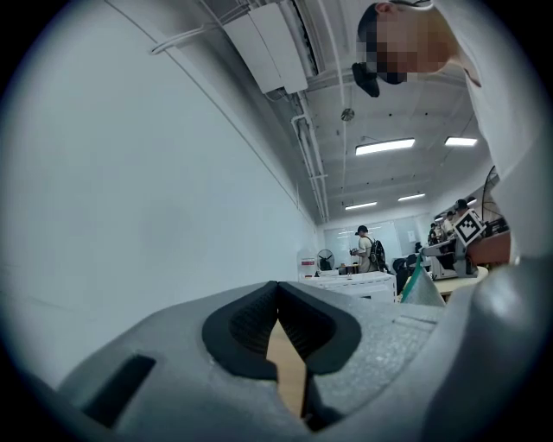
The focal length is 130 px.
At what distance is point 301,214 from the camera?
2.923 meters

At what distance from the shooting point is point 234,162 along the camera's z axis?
86.1cm

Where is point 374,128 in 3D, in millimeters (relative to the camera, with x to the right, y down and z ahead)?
(2205, -2021, 2162)

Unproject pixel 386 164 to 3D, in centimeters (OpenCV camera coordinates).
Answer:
(350.1, -170.7, 323.3)

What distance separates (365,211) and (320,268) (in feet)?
9.372

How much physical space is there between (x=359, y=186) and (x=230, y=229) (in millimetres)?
5462

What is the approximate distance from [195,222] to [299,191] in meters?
2.724

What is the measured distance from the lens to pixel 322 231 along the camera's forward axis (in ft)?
16.709

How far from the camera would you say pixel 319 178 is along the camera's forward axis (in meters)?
2.764

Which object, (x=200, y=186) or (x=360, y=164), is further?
(x=360, y=164)

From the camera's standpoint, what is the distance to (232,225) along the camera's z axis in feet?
2.483

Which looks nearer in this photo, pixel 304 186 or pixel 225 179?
pixel 225 179

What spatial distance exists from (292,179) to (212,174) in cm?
209.9

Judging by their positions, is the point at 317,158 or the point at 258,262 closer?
the point at 258,262

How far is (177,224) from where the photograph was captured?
0.444 m

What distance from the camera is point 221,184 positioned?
0.719 meters

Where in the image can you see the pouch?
[422, 289]

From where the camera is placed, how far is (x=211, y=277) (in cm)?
55.0
